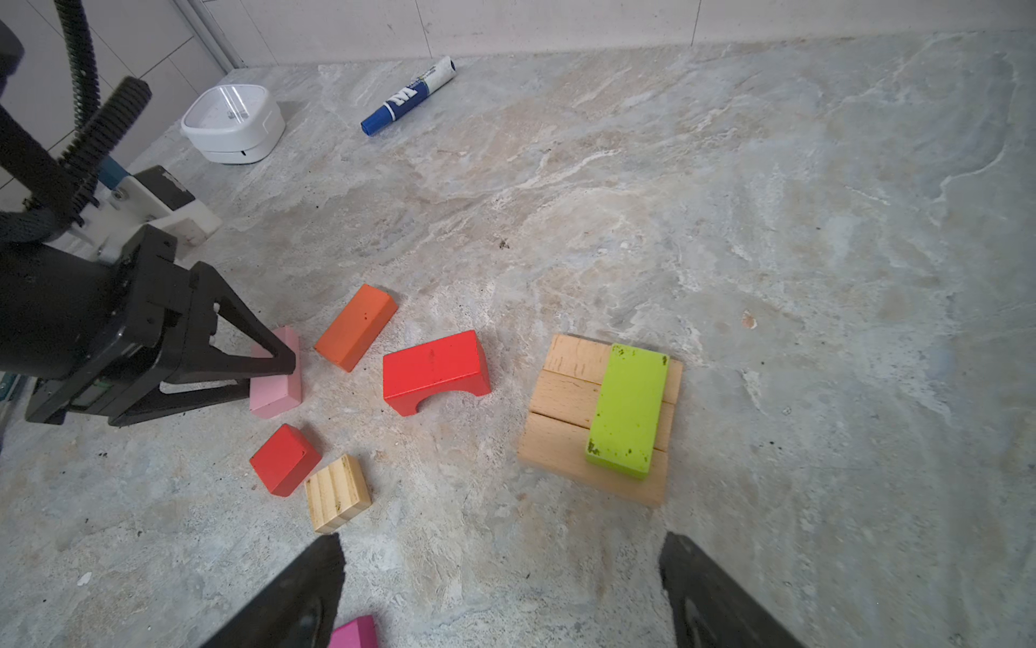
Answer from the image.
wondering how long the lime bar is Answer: about 0.061 metres
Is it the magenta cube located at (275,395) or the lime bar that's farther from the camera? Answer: the magenta cube
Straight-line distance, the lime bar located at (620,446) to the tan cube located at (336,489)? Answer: about 0.159 metres
